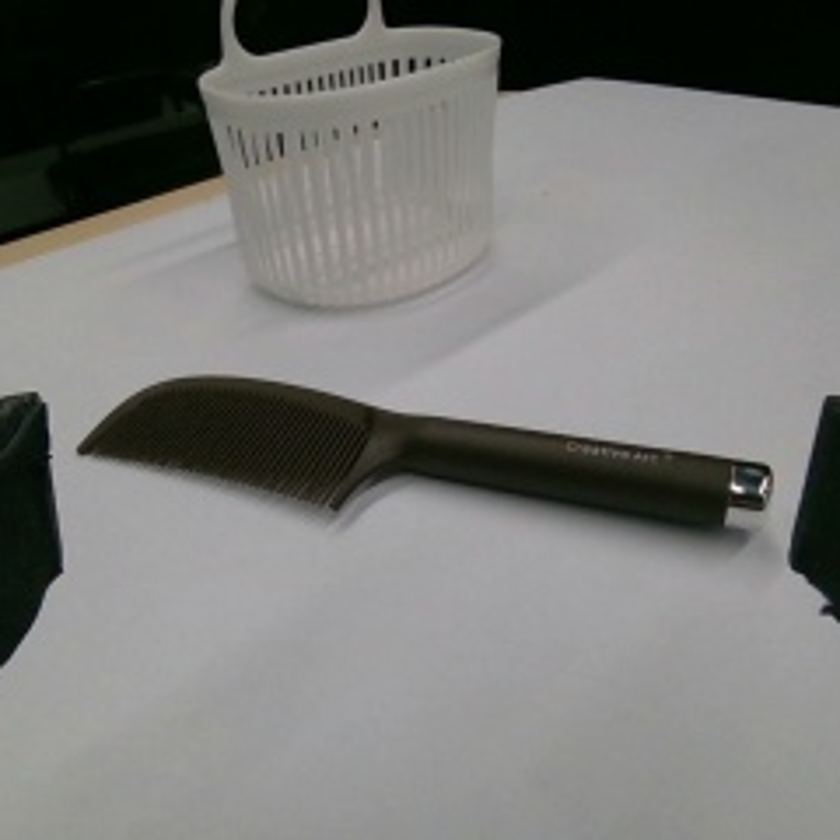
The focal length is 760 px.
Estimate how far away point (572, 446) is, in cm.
22.1
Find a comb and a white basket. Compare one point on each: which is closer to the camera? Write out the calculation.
Comb: at (295, 442), depth ≈ 24.8 cm
White basket: at (351, 117), depth ≈ 28.5 cm
Depths: 24.8 < 28.5
Closer to the camera: comb
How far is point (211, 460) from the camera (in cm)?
24.8
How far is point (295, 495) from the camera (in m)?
0.232
